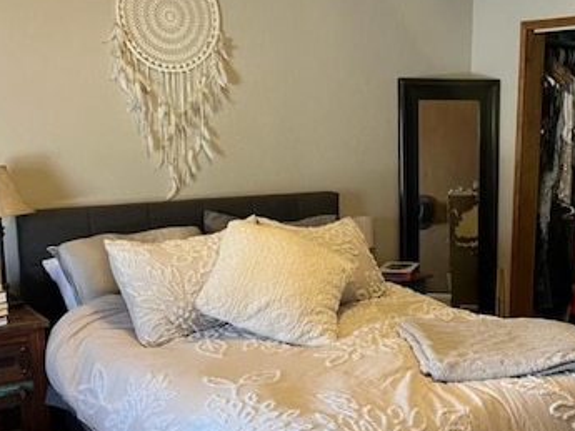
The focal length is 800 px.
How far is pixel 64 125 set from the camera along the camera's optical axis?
3.50 meters

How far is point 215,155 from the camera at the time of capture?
12.7ft

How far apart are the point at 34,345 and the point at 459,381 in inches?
63.6

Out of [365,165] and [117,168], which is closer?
[117,168]

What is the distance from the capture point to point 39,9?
3.41 m

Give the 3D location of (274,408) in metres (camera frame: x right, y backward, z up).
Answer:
(-0.03, -2.11, -0.51)

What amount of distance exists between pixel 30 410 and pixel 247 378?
1086mm

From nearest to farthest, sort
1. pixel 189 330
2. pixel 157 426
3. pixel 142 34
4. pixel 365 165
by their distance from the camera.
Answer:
pixel 157 426
pixel 189 330
pixel 142 34
pixel 365 165

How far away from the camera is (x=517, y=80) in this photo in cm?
447

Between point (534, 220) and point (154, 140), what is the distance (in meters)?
2.26

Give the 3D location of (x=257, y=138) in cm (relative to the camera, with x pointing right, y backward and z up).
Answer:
(-14, -400, 38)

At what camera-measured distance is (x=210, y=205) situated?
12.4 ft

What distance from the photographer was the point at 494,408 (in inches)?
82.3

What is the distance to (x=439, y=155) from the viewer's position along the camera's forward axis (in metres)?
4.53

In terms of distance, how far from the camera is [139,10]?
361 cm

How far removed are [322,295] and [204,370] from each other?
0.60m

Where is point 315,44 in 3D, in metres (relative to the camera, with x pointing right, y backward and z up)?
(0.15, -4.14, 0.88)

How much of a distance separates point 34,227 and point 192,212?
0.70 m

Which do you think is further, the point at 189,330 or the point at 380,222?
the point at 380,222

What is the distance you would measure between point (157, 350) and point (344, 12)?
7.34 feet

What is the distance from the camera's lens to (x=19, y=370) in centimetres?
304

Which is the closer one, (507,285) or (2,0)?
(2,0)

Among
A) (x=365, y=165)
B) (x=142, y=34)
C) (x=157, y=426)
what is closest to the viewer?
(x=157, y=426)
